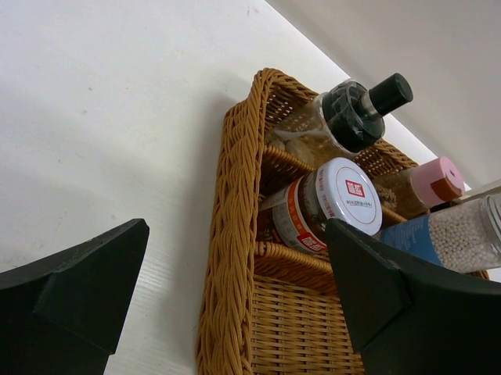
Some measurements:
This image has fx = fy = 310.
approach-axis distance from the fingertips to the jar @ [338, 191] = 50 mm
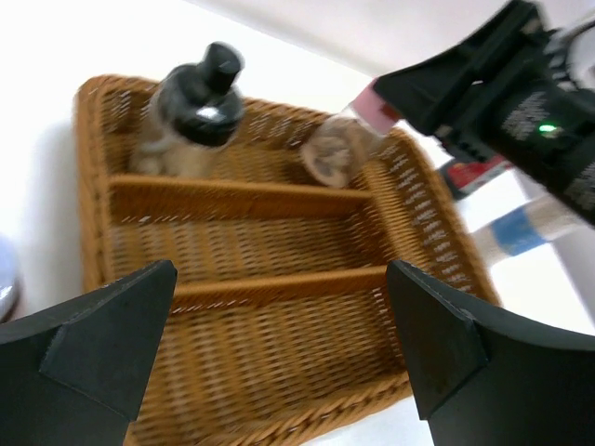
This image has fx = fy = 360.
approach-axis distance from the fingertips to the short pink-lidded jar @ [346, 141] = 188 mm
